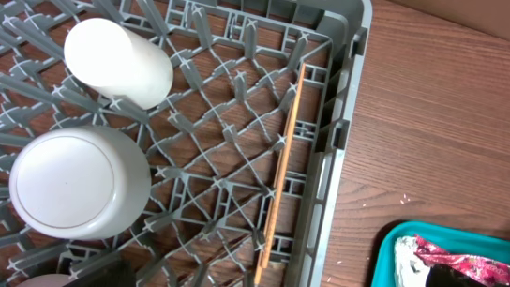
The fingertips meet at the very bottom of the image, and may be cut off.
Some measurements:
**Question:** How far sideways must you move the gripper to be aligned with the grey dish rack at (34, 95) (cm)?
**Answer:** 25.6 centimetres left.

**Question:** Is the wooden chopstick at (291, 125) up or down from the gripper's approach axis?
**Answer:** Down.

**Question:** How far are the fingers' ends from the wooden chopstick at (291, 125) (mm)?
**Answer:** 263 millimetres.

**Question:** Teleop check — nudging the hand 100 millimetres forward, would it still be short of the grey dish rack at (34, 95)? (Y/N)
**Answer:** Y.

